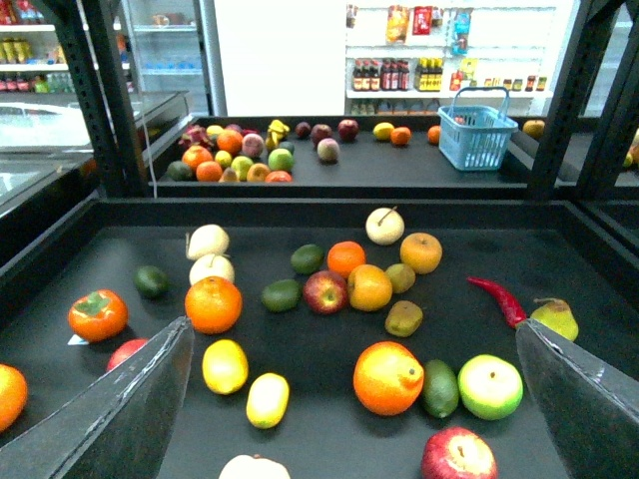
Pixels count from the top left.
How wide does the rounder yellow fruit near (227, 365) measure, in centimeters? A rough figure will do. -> Approx. 7 centimeters
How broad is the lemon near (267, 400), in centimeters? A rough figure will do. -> Approx. 5 centimeters
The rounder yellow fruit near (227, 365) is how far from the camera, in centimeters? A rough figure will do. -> Approx. 57 centimeters
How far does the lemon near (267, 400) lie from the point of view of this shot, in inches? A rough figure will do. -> Approx. 21 inches
